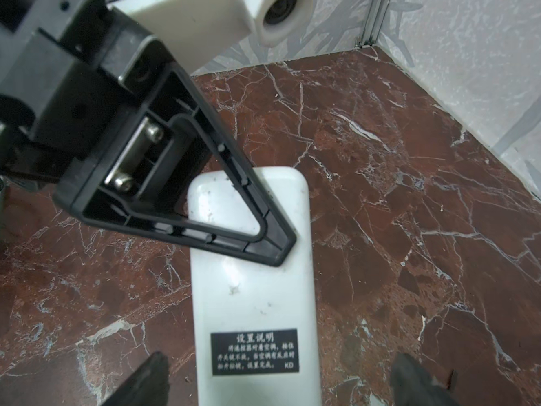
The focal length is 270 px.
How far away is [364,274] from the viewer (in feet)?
1.062

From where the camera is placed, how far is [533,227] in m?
0.373

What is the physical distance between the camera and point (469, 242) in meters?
0.355

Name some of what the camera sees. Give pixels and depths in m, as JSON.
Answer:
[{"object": "remote control", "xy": [251, 295], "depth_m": 0.116}]

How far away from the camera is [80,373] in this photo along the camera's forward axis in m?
0.258

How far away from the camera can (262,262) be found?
0.367ft

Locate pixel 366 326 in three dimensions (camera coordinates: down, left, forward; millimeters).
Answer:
(124, -104, 291)

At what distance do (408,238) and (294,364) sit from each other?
0.965ft

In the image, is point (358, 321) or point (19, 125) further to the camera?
point (358, 321)

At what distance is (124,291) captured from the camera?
11.85 inches

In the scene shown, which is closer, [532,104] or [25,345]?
[25,345]

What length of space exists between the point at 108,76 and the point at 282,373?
0.402 ft

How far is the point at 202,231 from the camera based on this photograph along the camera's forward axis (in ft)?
0.369

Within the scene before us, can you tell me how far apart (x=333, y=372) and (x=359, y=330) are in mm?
49

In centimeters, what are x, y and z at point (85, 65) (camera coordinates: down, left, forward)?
(-3.9, 5.6, 8.6)

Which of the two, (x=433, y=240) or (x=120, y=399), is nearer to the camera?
(x=120, y=399)

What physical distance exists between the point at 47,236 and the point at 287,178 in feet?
1.146

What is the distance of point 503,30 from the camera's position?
0.434 metres
